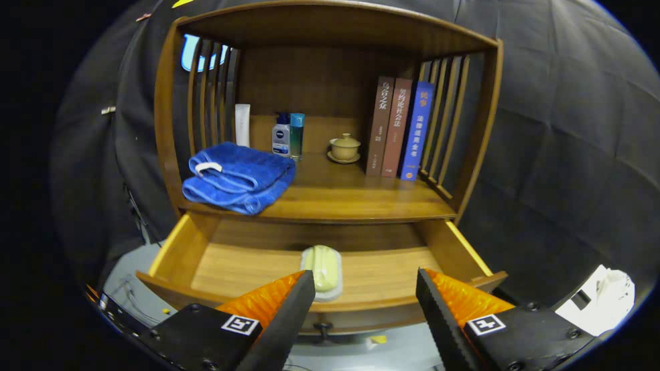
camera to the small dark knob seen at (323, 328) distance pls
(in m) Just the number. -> 0.216
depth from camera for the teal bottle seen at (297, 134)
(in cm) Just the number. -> 54.4
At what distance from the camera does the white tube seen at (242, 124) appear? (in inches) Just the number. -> 20.7
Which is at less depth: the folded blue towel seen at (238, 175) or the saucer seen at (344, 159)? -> folded blue towel
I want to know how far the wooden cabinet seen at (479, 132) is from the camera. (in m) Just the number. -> 0.300
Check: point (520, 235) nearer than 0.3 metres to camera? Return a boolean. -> False
